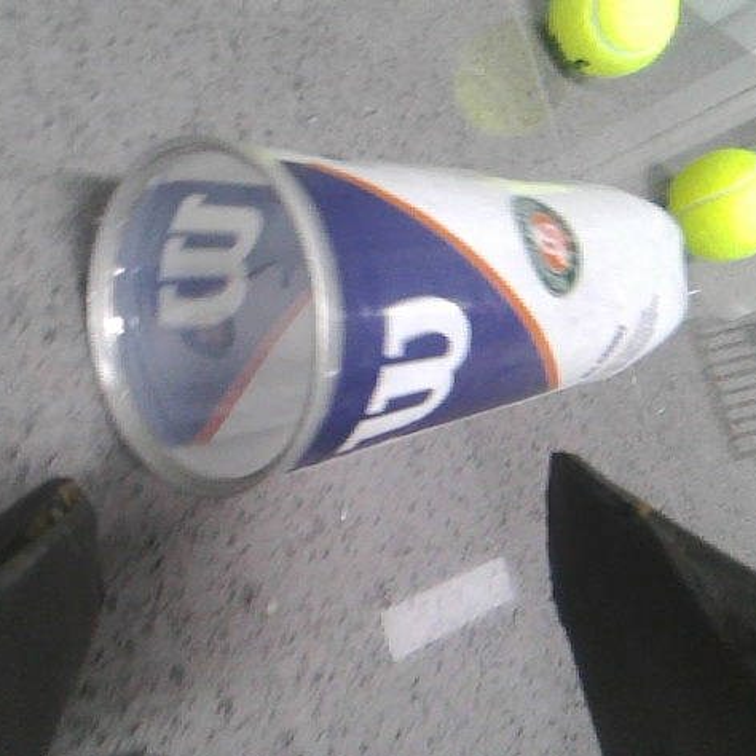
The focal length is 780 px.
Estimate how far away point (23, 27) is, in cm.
19.4
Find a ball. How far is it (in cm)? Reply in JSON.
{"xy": [729, 200], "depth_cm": 44.1}
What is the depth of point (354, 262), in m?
0.140
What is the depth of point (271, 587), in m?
0.197
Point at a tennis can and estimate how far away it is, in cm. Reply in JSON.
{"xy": [436, 263], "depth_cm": 15.5}
